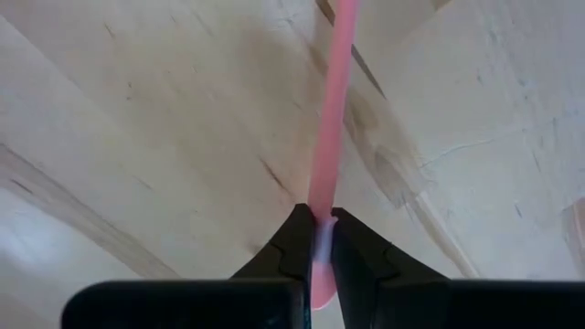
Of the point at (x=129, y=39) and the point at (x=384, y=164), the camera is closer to the point at (x=129, y=39).
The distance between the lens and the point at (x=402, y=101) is 12 cm.
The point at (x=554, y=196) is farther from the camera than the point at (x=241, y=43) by 5 cm.
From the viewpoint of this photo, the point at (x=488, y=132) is 13 cm away.
